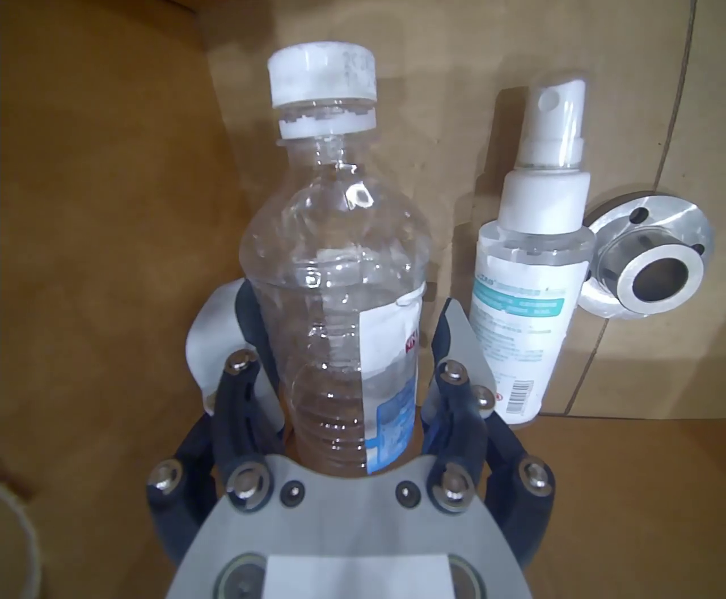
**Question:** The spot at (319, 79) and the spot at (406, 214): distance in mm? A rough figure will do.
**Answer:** 44 millimetres

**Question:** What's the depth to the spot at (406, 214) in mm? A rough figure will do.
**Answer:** 87 millimetres

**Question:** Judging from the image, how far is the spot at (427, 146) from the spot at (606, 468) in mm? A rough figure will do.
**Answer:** 189 millimetres

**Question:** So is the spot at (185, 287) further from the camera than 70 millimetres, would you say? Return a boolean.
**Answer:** True

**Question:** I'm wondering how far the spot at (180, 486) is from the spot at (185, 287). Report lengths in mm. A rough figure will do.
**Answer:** 61 millimetres

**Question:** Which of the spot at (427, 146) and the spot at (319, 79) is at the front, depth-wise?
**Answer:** The spot at (319, 79)

